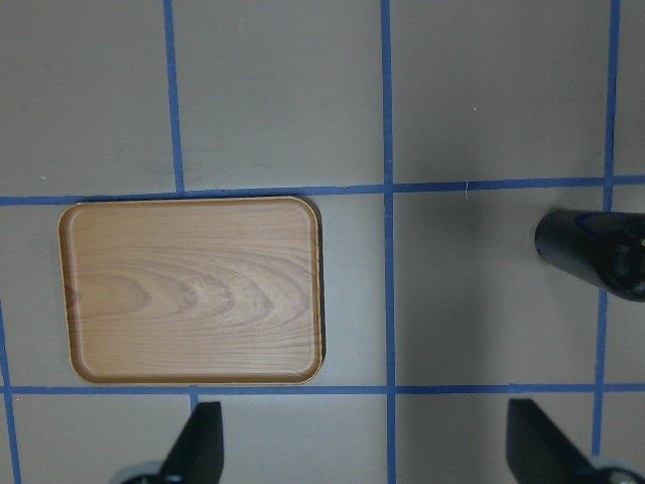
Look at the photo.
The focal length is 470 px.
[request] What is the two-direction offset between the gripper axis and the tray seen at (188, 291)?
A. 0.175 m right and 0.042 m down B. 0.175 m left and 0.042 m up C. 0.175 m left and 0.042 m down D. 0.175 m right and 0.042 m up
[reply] C.
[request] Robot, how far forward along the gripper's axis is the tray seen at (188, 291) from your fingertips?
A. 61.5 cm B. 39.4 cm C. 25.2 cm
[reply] B.
